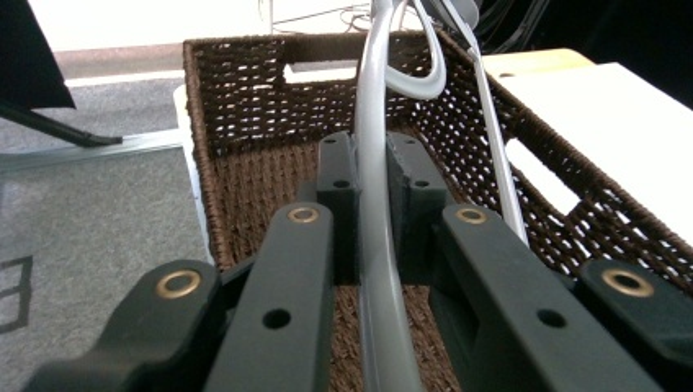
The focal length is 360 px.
<question>what's the real distance the wicker basket seen at <245, 105> to the spot at pixel <87, 66>
[inches] Answer in JSON.</question>
<answer>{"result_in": 57.3}</answer>
<question>For this image, determine the depth of the wicker basket seen at <245, 105>. [inches] Answer in JSON.</question>
<answer>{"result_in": 13.8}</answer>
<question>Depth estimate for the spot at pixel <87, 66>, please. [inches] Answer in JSON.</question>
<answer>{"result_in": 54.7}</answer>
<question>distance camera the spot at pixel <46, 190>
[inches] Answer in JSON.</question>
<answer>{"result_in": 40.1}</answer>
